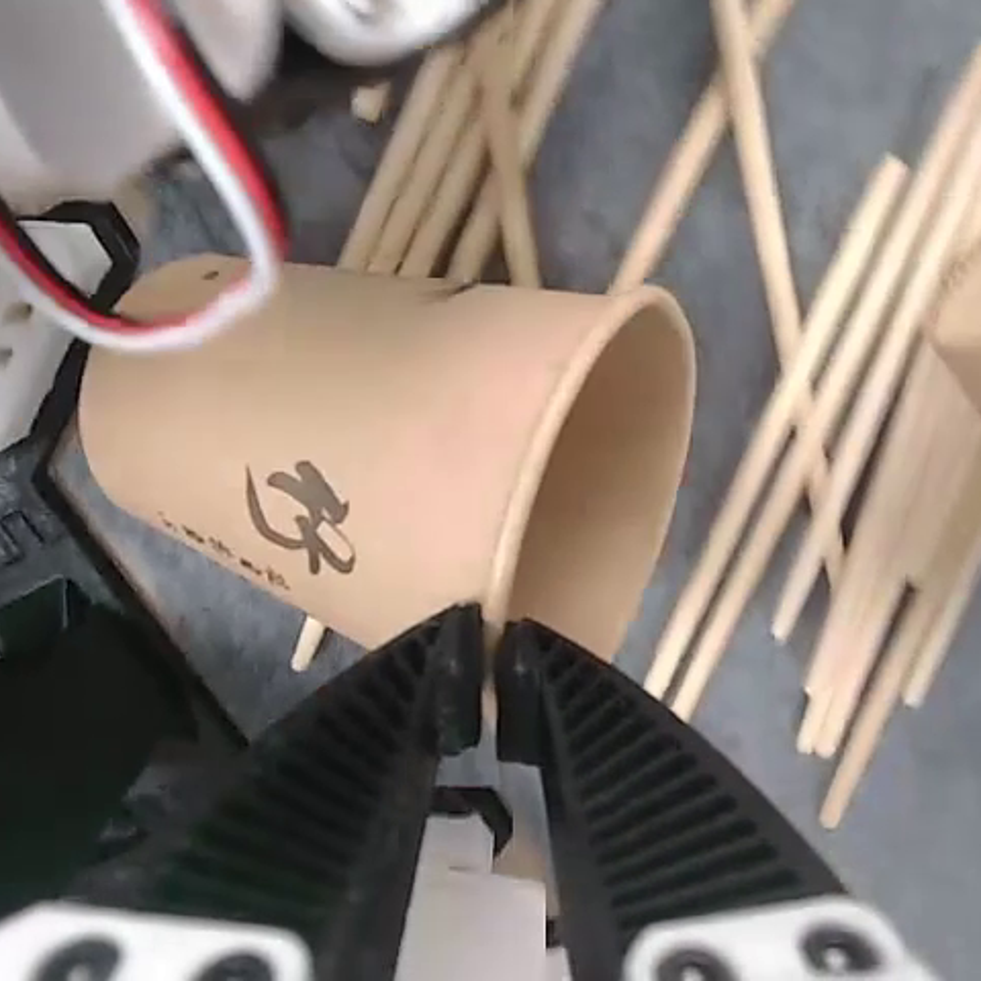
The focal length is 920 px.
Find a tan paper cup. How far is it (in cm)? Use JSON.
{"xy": [393, 450], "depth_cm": 13.8}
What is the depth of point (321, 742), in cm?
10.1
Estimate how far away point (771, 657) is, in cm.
23.9
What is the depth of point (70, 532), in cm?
21.9
